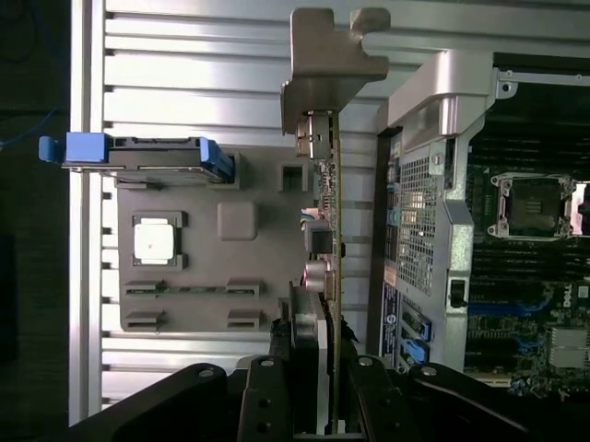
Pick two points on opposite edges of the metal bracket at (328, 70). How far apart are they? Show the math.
Physical size ≈ 2.7 cm
Edge pixels: (291, 70), (387, 70)
Size in pixels = 387 - 291 = 96 px
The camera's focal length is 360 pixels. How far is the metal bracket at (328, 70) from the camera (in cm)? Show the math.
Depth = focal length × physical size / size in pixels = 360 × 2.7 / 96 = 10.1 cm
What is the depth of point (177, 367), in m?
0.420
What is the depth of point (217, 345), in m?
0.420
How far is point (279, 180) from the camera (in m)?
0.368
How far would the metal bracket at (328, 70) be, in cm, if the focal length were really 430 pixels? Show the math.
Depth = focal length × physical size / size in pixels = 430 × 2.7 / 96 = 12.1 cm
